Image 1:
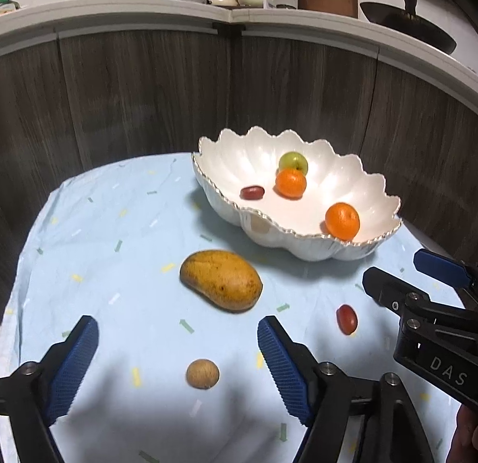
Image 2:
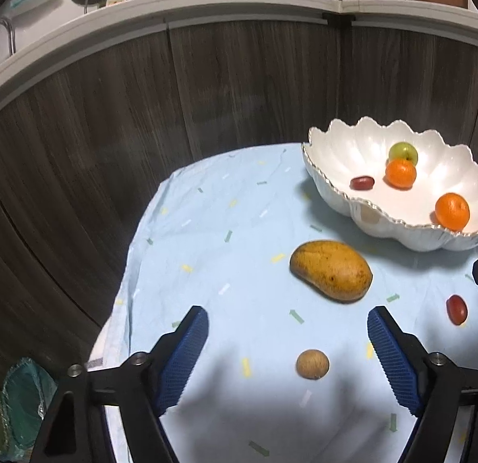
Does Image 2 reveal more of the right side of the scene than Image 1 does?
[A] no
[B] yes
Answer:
A
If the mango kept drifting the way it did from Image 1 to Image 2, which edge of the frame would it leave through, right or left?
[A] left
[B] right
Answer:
B
